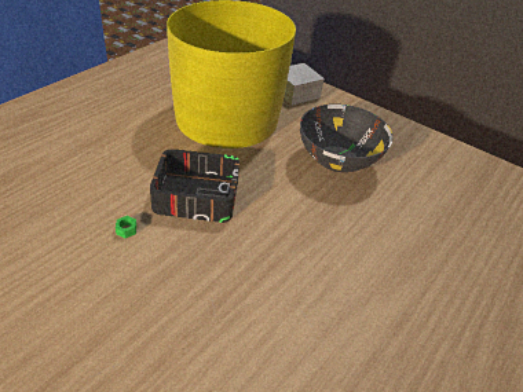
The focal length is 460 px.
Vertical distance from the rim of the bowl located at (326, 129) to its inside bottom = 3.6 centimetres
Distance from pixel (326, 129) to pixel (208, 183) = 14.2 centimetres
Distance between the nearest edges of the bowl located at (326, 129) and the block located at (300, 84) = 6.6 centimetres
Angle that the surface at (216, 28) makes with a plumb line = 1°
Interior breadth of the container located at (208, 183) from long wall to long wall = 5.3 centimetres
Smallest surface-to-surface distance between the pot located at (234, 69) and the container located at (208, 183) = 4.0 centimetres
